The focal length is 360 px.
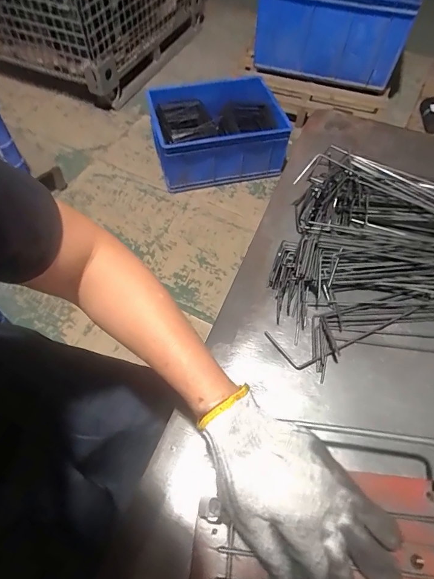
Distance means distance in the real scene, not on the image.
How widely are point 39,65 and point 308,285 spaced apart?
79.44 inches

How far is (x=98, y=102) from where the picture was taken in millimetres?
1779

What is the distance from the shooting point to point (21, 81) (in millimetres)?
1856

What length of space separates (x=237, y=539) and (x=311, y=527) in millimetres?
88

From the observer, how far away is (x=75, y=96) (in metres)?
1.839

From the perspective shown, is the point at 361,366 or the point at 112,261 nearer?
the point at 112,261

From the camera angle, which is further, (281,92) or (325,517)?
(281,92)

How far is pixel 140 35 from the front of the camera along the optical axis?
1.912m

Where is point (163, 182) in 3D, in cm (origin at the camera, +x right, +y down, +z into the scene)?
(-23.3, -46.4, 156.1)

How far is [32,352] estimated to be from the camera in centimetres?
47.4

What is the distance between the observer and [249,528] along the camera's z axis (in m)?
0.266

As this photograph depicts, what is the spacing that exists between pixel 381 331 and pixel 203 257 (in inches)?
39.27

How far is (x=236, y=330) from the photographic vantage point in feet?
1.409

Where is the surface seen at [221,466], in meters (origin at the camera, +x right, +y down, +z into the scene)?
(0.003, 0.137, 0.281)

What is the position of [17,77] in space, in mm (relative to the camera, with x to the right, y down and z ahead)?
(-1049, -1116, 1890)

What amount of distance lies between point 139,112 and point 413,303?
5.929 feet

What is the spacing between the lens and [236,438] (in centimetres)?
27.9

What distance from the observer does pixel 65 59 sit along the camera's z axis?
5.528 ft

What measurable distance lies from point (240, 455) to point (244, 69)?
85.64 inches

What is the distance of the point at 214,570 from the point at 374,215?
0.443 meters

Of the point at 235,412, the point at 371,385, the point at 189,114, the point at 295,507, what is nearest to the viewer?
the point at 295,507

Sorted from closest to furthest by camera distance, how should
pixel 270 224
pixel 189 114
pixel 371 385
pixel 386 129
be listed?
pixel 371 385 → pixel 270 224 → pixel 386 129 → pixel 189 114

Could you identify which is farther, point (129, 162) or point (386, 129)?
point (129, 162)
